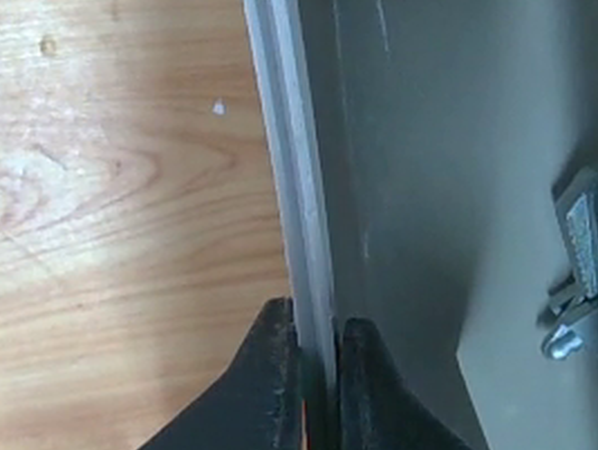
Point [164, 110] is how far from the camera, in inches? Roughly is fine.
around 8 inches
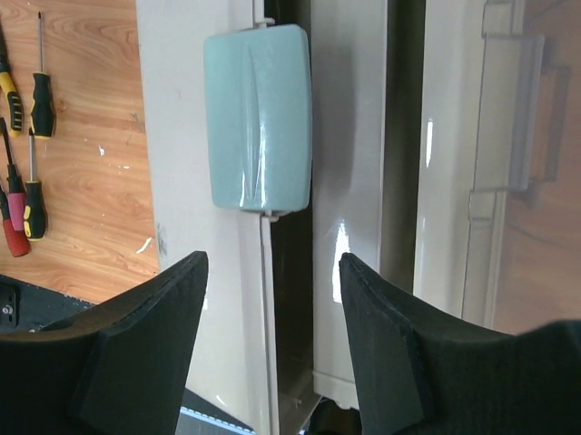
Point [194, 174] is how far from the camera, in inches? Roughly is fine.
around 9 inches
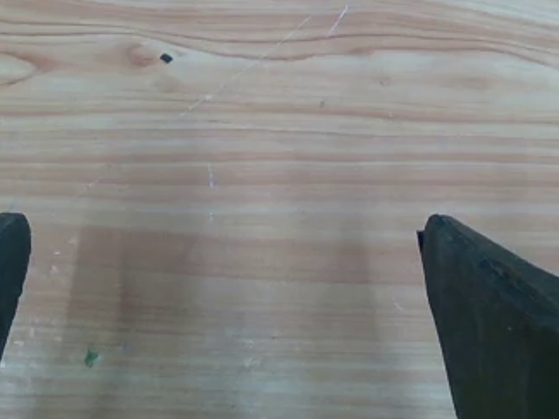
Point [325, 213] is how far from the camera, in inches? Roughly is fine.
around 8 inches
